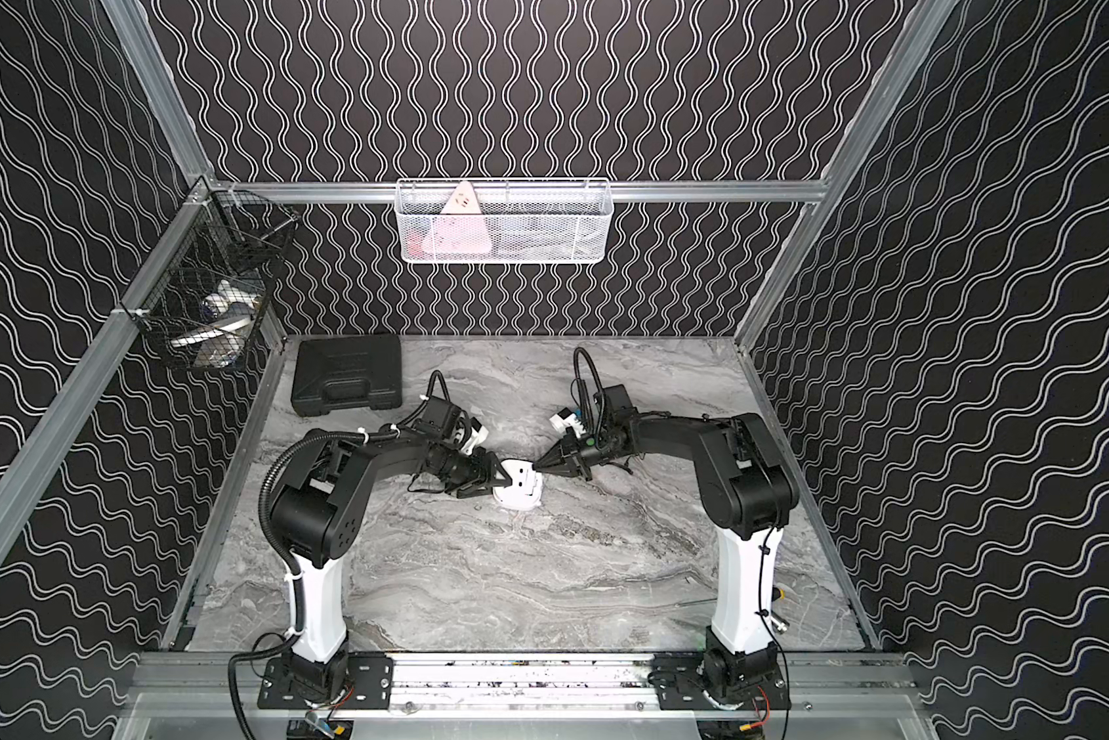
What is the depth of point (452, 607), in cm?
83.4
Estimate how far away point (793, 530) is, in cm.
91.6
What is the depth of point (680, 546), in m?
0.902
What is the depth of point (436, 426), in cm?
82.7
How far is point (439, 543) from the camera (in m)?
0.904
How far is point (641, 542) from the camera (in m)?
0.905
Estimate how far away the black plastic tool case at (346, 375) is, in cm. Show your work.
Physical size ≈ 23.8 cm
Opposite edges: (292, 377), (401, 373)
Size in pixels = √((401 − 292)² + (377 − 373)²) = 109 px
Focal length ≈ 490 px
Depth = focal length × physical size / size in pixels = 490 × 23.8 / 109 = 107.0 cm
